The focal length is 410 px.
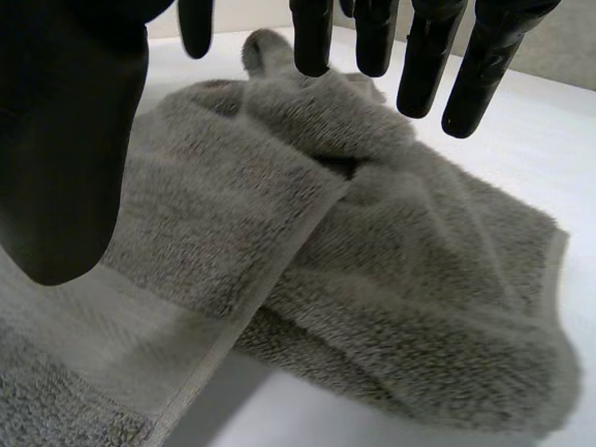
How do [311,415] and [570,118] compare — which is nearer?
[311,415]

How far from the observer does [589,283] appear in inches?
10.21

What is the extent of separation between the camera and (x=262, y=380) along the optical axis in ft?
0.58

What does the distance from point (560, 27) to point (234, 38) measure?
0.51m

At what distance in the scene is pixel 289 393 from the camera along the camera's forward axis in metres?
0.17

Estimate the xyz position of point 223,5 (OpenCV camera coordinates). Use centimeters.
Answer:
(-13.5, -39.6, 72.7)

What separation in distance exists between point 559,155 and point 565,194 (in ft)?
0.28

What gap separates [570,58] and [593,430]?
623 millimetres

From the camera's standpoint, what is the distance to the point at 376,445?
159 millimetres

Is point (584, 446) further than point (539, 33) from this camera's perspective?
No

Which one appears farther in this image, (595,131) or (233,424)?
(595,131)

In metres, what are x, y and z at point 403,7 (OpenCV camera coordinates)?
(0.203, -0.416, 0.774)

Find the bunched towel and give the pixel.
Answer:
[381, 253]

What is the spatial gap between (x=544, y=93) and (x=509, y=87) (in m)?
0.05

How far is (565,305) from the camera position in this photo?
0.24m

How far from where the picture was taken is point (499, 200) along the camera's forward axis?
24.6cm

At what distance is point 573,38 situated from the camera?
600 mm

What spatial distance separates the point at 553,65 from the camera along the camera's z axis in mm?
631
